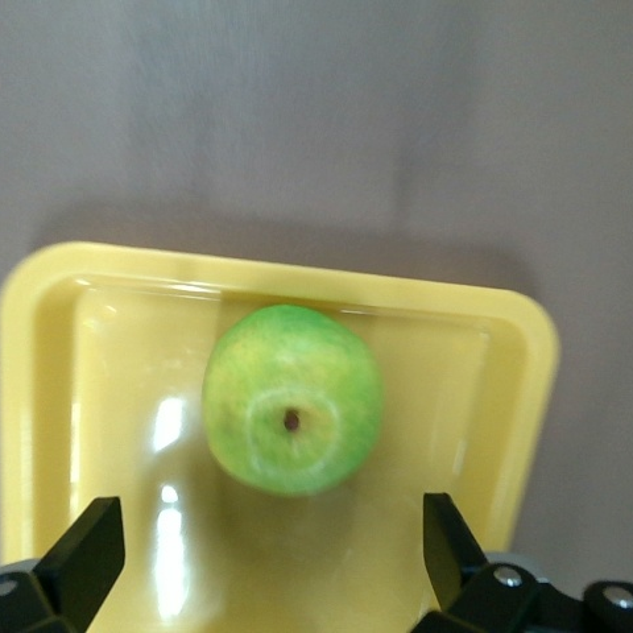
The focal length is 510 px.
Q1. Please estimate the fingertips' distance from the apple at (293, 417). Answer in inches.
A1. About 1.8 inches straight-line.

